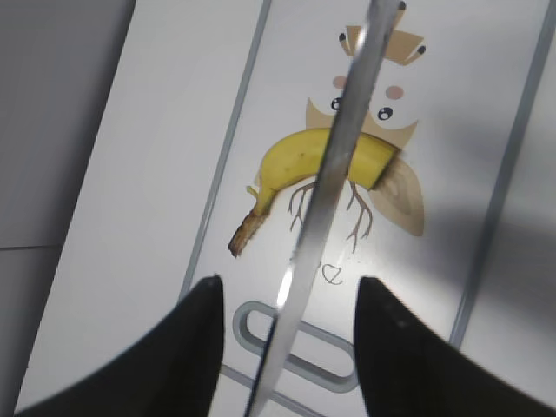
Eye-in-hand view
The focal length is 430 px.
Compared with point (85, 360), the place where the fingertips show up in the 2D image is higher.
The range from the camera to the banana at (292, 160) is 331 millimeters.
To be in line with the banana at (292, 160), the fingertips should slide 6 millimeters to the right.
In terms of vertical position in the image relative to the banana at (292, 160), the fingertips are further down.
